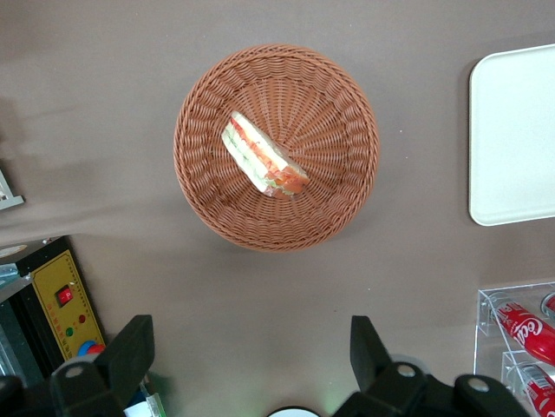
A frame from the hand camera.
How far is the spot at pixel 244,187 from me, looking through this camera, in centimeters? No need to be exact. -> I'd estimate 54 centimeters.
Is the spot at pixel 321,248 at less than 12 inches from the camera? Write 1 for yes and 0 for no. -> 0
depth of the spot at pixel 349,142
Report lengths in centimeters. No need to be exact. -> Around 51 centimeters.
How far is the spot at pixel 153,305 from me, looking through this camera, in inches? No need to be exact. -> Close to 24 inches.
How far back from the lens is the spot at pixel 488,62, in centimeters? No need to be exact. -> About 49 centimeters from the camera.
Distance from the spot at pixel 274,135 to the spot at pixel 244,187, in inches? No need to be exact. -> My estimate is 4 inches.
